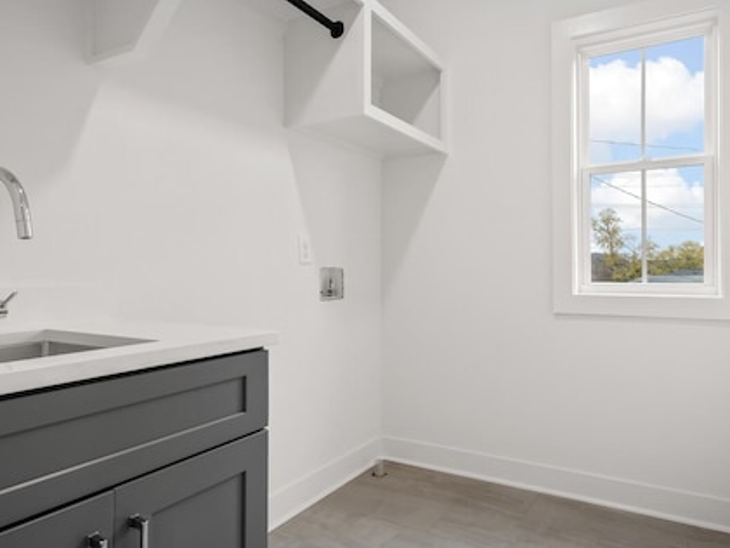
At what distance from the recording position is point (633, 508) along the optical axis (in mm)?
2184

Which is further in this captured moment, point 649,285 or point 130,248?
point 649,285

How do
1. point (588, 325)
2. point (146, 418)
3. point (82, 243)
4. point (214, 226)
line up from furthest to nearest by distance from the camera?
point (588, 325) > point (214, 226) > point (82, 243) > point (146, 418)

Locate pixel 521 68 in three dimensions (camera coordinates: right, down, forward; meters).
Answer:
(0.75, -0.98, 2.45)

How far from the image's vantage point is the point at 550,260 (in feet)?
7.82

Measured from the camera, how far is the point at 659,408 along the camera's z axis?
215cm

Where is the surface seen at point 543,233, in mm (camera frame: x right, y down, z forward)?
(842, -191, 2401)

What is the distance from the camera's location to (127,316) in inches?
65.4

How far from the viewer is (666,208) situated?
2.24 meters

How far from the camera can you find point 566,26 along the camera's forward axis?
7.63 feet

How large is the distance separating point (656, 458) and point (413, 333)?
1249 mm

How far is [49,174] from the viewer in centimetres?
148

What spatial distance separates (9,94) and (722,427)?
265cm

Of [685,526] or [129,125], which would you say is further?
[685,526]

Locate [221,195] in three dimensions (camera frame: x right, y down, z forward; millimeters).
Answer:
(-522, -291, 1965)

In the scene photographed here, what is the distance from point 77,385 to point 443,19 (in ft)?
8.19

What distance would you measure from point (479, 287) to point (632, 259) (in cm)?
71

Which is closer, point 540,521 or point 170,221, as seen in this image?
point 170,221

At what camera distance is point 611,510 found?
2196mm

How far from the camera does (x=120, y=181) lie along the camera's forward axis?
1651mm

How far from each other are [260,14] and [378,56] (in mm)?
625

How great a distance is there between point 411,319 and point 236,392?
1712 millimetres

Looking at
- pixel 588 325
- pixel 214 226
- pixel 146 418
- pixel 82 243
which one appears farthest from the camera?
pixel 588 325
